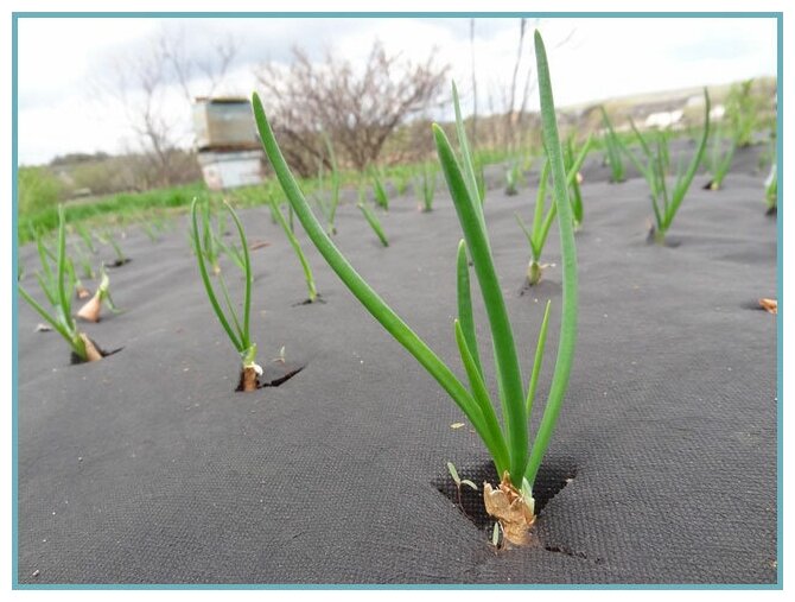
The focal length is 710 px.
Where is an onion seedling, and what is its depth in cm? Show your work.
Position in the image: (504, 346)
Opposite edges: (433, 128), (526, 542)
Size in pixels = √((526 - 433)² + (542 - 128)²) = 424 px
True size ≈ 16.8 cm
Distance = focal length · true size / size in pixels = 710 · 16.8 / 424 = 28.1 cm
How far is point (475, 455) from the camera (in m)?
0.338
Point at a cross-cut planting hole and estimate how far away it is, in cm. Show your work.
Position in the image: (488, 474)
Opposite edges: (439, 492), (576, 474)
Size in pixels = √((576 - 439)² + (492 - 474)²) = 138 px
True size ≈ 6.2 cm
Distance = focal length · true size / size in pixels = 710 · 6.2 / 138 = 31.9 cm
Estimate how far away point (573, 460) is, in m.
0.329
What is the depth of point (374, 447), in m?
0.354
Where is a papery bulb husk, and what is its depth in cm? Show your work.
Position in the image: (509, 511)
Opposite edges: (488, 483), (527, 544)
Size in pixels = √((527 - 488)² + (544 - 483)²) = 72 px
True size ≈ 2.9 cm
Distance = focal length · true size / size in pixels = 710 · 2.9 / 72 = 28.6 cm
